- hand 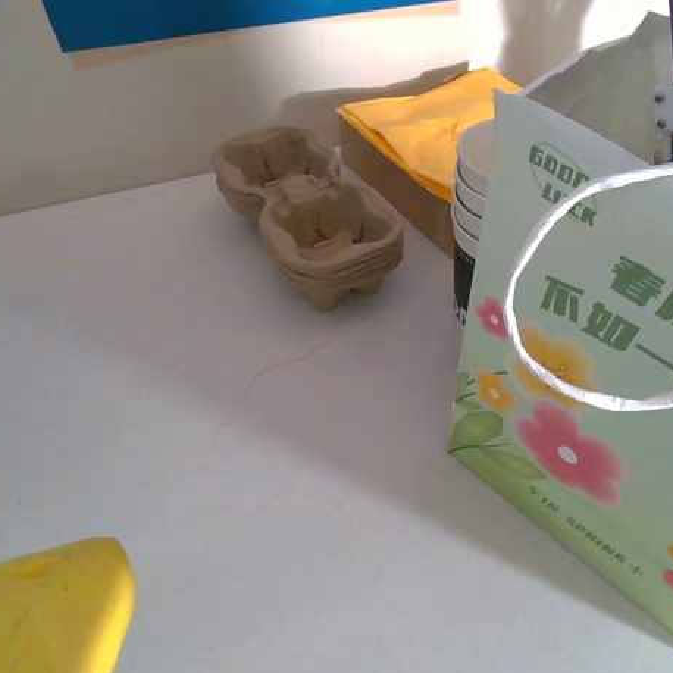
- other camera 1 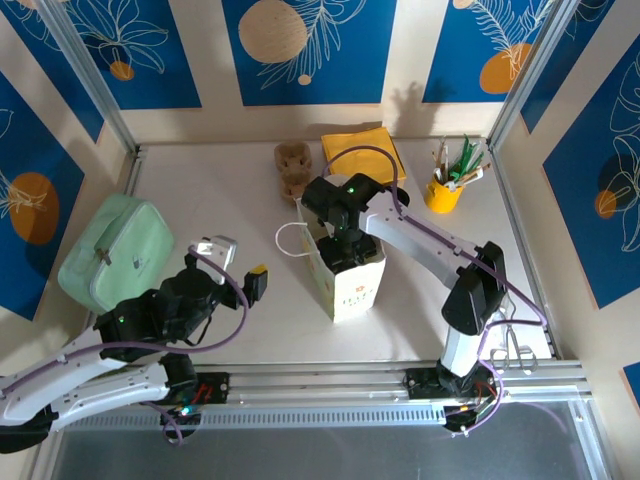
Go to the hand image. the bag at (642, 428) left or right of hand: right
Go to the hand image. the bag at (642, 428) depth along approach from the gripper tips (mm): 148
